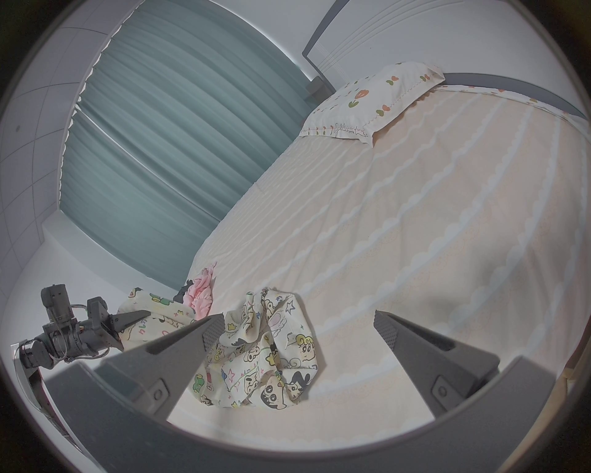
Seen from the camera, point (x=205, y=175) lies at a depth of 1.393 m.
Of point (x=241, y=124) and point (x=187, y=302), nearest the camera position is point (x=187, y=302).
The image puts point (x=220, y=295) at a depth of 0.511 m.
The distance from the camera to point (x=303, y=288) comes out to 0.273 m.
